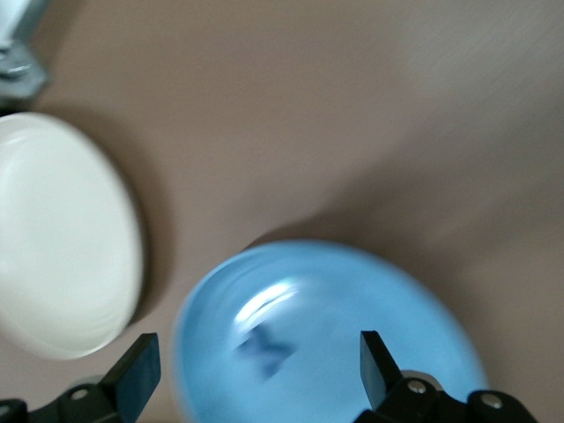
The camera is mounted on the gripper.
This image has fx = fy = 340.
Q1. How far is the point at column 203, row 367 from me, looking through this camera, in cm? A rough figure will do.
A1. 27 centimeters

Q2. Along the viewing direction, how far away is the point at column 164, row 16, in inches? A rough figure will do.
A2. 9 inches

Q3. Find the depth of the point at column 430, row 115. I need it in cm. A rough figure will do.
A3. 19 centimeters

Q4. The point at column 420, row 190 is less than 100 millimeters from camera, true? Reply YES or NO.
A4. NO

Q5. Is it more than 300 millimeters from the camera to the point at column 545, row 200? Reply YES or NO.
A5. NO

